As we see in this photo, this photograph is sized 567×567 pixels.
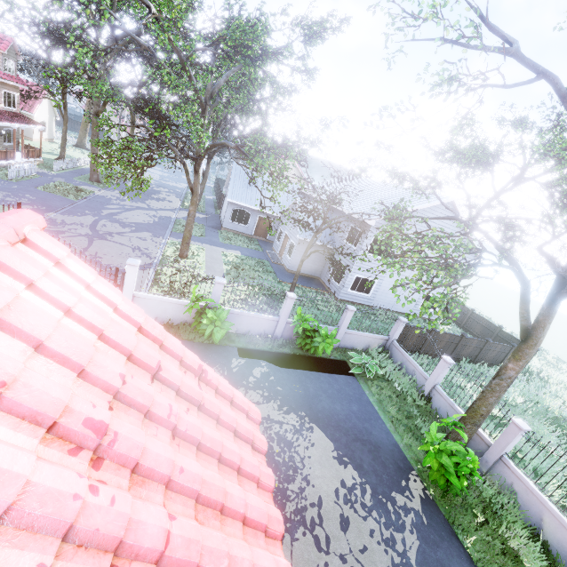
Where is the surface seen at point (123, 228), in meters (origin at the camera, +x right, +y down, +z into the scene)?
(-11.46, -3.93, 20.44)

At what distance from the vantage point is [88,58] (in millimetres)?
11009

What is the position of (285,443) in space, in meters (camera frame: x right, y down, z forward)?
(0.07, 4.95, 8.77)

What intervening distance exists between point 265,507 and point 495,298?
6209cm

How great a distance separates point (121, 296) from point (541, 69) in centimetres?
1119

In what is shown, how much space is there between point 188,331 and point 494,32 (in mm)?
13623

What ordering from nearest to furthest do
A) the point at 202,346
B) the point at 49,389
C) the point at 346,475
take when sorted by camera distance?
the point at 49,389 < the point at 346,475 < the point at 202,346

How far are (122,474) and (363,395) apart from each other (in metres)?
11.5

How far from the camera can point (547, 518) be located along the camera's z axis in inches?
335

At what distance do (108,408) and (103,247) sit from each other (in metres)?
17.0

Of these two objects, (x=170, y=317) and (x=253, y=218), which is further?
(x=253, y=218)

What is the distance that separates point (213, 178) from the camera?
72.1m

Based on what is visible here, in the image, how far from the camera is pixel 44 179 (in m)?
24.3

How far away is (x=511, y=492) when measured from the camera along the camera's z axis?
9.44 m

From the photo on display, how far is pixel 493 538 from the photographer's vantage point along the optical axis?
8.20 meters

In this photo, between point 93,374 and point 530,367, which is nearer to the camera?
point 93,374

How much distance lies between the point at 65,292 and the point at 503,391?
12.4m

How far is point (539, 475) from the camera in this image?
35.7 feet

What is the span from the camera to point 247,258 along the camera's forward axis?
74.9 feet

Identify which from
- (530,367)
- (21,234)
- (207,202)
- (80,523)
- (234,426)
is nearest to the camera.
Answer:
(80,523)

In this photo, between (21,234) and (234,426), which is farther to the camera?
(234,426)

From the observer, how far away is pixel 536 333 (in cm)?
909

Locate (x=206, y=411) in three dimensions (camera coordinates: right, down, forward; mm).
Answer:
(-1029, 1721, 3813)
